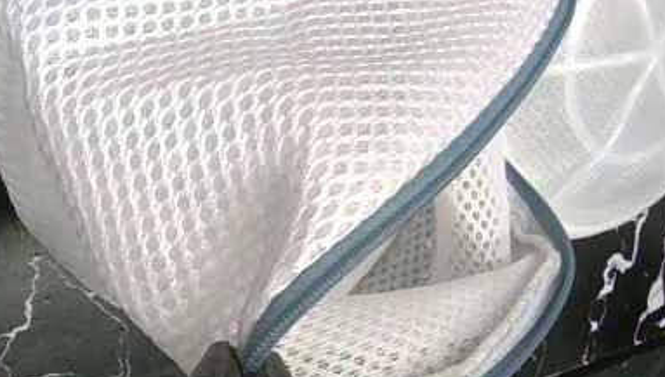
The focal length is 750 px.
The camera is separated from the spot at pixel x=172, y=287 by 14 centimetres.
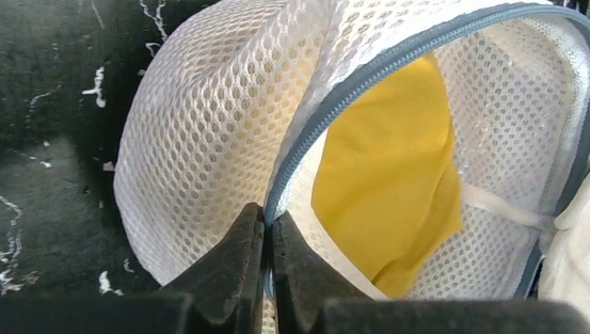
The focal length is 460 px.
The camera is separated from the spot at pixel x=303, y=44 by 13 centimetres.
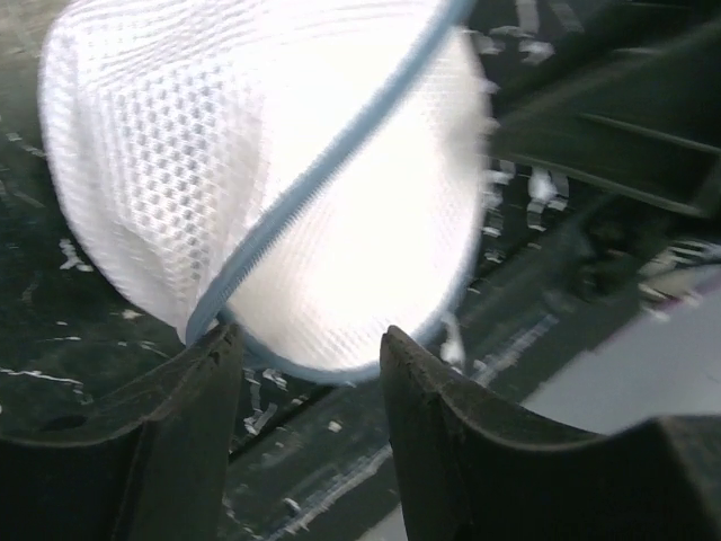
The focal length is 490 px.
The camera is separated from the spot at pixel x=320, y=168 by 15 centimetres.
